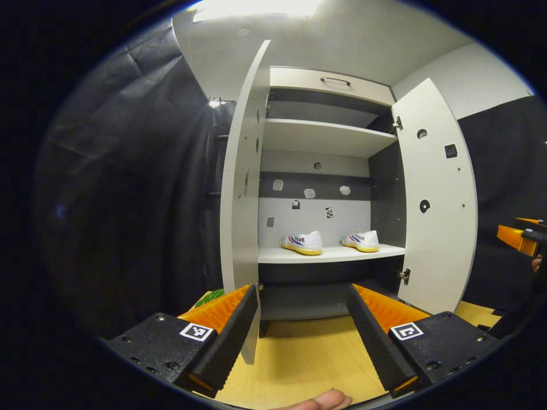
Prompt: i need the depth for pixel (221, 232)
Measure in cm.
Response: About 20.3 cm

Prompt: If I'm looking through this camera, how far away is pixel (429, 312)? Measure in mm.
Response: About 263 mm

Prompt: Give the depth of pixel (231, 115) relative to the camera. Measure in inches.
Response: About 41.6 in

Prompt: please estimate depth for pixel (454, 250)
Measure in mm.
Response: About 245 mm

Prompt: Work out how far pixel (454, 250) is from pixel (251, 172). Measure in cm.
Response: About 49.4 cm

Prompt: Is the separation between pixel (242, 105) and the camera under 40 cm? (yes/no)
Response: Yes

